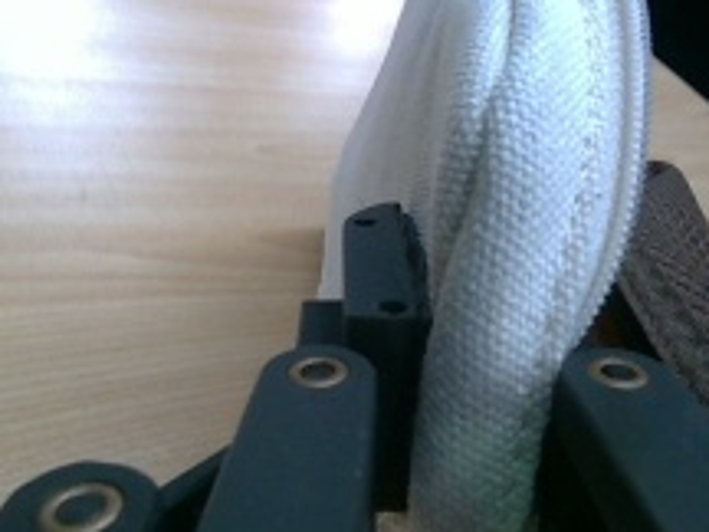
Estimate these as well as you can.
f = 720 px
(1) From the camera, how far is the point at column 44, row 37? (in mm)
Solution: 319
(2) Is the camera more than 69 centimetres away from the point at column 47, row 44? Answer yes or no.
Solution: No.
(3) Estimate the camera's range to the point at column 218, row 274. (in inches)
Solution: 10
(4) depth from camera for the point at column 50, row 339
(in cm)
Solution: 21
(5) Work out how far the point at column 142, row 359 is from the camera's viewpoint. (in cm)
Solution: 21
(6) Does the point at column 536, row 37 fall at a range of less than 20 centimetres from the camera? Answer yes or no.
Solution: Yes.
